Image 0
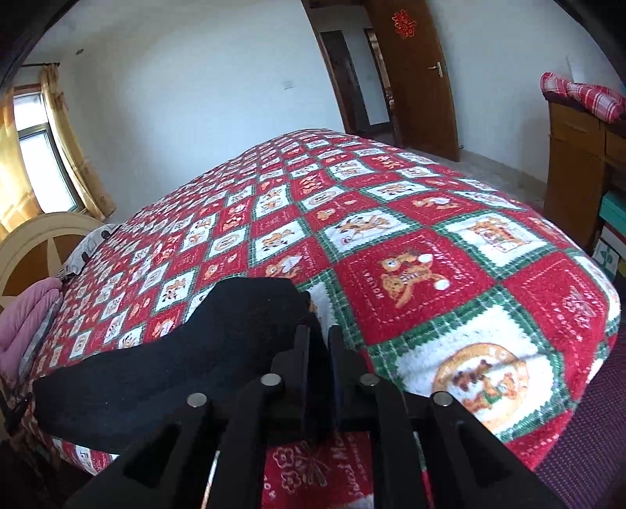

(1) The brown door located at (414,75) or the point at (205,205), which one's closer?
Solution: The point at (205,205) is the nearer one.
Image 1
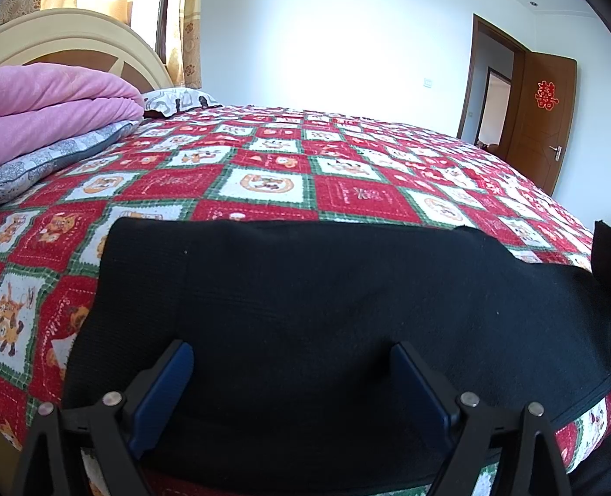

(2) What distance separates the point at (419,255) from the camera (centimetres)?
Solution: It's 14.7 centimetres away.
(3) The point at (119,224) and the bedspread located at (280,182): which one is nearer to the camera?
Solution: That would be the point at (119,224).
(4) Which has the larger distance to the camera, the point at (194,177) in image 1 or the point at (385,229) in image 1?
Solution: The point at (194,177) in image 1 is the farther one.
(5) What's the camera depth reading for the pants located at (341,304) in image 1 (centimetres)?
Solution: It's roughly 11.9 centimetres from the lens.
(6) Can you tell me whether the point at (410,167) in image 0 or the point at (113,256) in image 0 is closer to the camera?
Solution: The point at (410,167) in image 0 is closer to the camera.
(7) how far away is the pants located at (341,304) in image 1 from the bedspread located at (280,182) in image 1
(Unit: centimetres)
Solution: My estimate is 17.3 centimetres.
